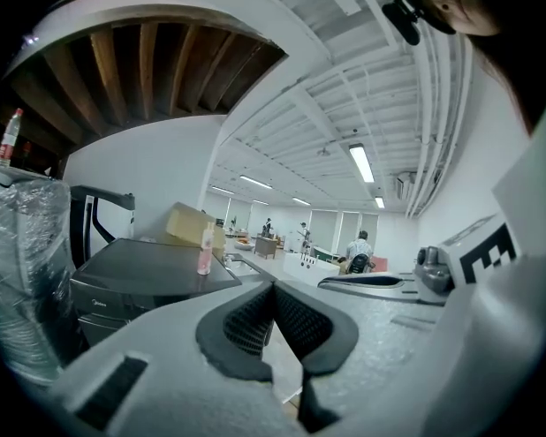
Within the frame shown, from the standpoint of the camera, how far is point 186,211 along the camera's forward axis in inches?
50.27

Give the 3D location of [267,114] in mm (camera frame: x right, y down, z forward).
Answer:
(-82, -1509, 1631)

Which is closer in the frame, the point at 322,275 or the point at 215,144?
the point at 215,144

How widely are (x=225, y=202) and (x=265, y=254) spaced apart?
8.898ft

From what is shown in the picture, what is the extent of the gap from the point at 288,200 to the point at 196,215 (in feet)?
14.646

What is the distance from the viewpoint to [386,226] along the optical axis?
4.027 meters

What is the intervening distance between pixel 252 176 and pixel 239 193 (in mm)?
1237

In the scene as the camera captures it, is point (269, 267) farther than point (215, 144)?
Yes

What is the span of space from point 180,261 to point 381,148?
2.794 m

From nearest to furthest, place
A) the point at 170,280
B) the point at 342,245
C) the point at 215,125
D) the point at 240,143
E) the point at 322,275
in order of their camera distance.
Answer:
the point at 170,280
the point at 215,125
the point at 240,143
the point at 322,275
the point at 342,245

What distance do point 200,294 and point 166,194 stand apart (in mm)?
1494

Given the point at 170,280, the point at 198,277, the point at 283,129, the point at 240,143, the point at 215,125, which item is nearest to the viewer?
the point at 170,280

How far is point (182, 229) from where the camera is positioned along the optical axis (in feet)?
3.210

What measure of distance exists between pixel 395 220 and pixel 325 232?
273.6cm

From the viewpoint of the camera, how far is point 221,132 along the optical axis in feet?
5.707

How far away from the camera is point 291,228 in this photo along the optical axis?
567.0 centimetres

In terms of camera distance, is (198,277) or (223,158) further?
(223,158)

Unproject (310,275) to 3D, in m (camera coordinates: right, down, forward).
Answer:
(0.961, 1.479, 3.217)

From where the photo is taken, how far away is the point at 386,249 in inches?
152.17

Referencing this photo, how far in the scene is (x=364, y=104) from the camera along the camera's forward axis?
105.3cm

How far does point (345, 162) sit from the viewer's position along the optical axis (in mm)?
2379

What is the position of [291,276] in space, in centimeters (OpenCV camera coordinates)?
(53.3, 164.2, 356.7)

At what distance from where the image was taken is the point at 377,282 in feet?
0.433
